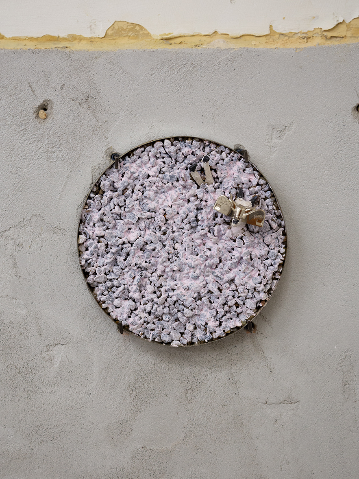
depth to the circular wall-mounted sculpture	572 mm
distance the circular wall-mounted sculpture at column 181, row 241 to the metal rim of pan at column 279, row 265	146 mm
depth at the point at column 18, row 2	596 mm
the metal clip at column 207, row 170 distance to camera	566 mm
the metal rim of pan z distance from camera	570 mm
